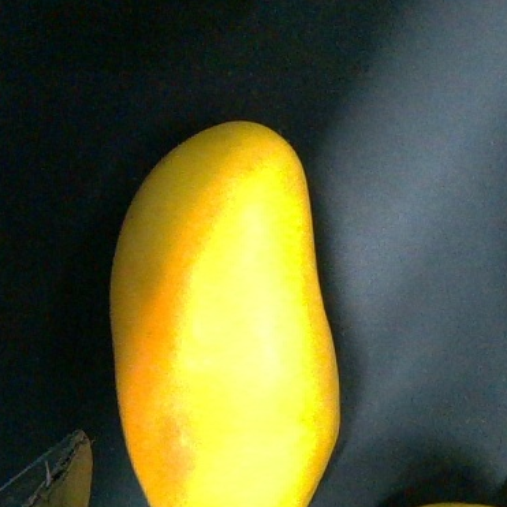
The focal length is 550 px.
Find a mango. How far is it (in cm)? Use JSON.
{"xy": [224, 334], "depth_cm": 13.6}
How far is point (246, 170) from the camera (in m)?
0.139
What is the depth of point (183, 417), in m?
0.142
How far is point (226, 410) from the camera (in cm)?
13.9
